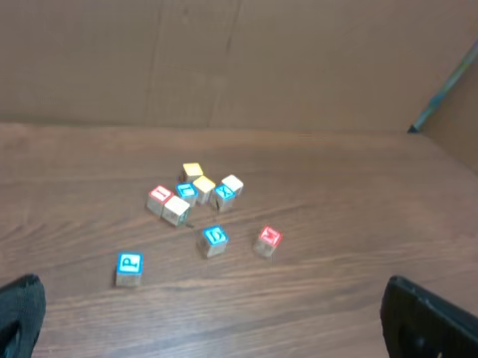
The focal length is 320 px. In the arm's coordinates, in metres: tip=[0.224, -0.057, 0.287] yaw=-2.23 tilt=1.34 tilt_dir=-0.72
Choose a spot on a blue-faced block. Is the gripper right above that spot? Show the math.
Blue-faced block: at (212, 242)
Where the gripper would land: below the picture
Gap right in the picture ≈ 0.073 m
Gap up in the picture ≈ 0.247 m
Picture right, in the arm's axes = (cos(yaw), sin(yaw)) = (cos(-2.23), sin(-2.23)) = (-0.612, -0.790)
Picture up, in the arm's axes = (-sin(yaw), cos(yaw)) = (0.790, -0.612)
Move = gap right × picture right + gap up × picture up = 0.073 × (-0.612, -0.790) + 0.247 × (0.790, -0.612) = (0.150, -0.209) m
Goal = tip + move = (0.224, -0.057) + (0.150, -0.209) = (0.374, -0.266) m
Length of the move = √(0.150² + (-0.209)²) = 0.257 m
Lined up (within 0.02 m)? 0.257 ≥ 0.02, so no
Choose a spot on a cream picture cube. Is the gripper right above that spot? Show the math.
Cream picture cube: at (177, 207)
Where the gripper would land: below the picture
Gap right in the picture ≈ 0.018 m
Gap up in the picture ≈ 0.303 m
Picture right, in the arm's axes = (cos(yaw), sin(yaw)) = (cos(-2.23), sin(-2.23)) = (-0.612, -0.790)
Picture up, in the arm's axes = (-sin(yaw), cos(yaw)) = (0.790, -0.612)
Move = gap right × picture right + gap up × picture up = 0.018 × (-0.612, -0.790) + 0.303 × (0.790, -0.612) = (0.228, -0.200) m
Goal = tip + move = (0.224, -0.057) + (0.228, -0.200) = (0.452, -0.257) m
Length of the move = √(0.228² + (-0.200)²) = 0.303 m
Lined up (within 0.02 m)? 0.303 ≥ 0.02, so no
